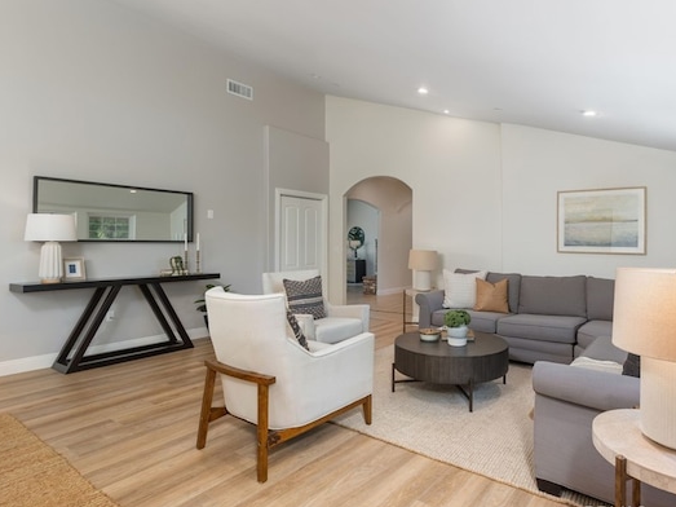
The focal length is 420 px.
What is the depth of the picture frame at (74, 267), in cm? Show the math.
Edges: (74, 257), (74, 281)
Physical span ≈ 22.8 cm
Apparent span = 281 - 257 = 24 px
Depth = focal length × physical span / apparent span = 420 × 22.8 / 24 = 399.0 cm
